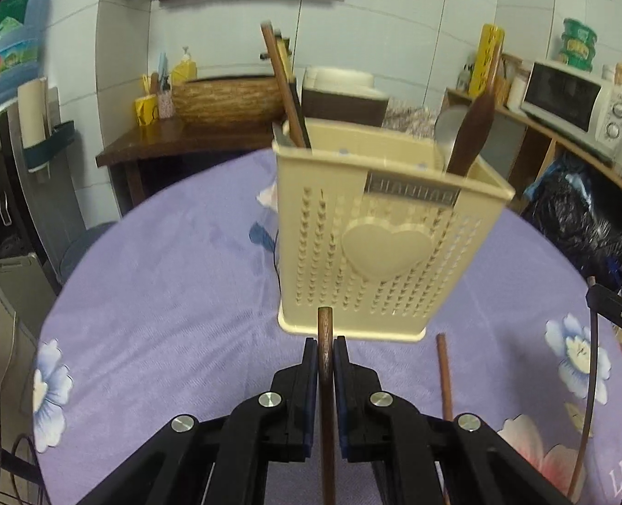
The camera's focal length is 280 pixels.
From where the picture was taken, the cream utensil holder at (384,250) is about 0.167 m away.
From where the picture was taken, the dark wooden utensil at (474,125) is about 0.116 m away.
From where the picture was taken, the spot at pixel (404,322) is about 0.219 m away.
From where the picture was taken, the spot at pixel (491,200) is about 0.137 m away.
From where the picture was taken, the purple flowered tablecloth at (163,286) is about 0.255 m away.
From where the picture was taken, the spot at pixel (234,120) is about 0.683 m away.
